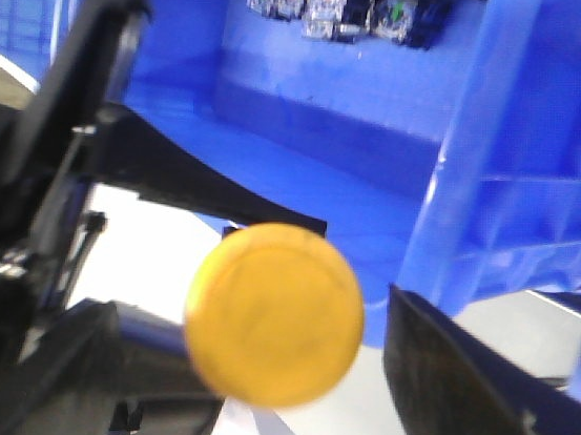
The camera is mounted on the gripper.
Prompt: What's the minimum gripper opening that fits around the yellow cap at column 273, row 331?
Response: Around 3.7 cm across.

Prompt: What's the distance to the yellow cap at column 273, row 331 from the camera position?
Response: The depth is 10.6 cm.

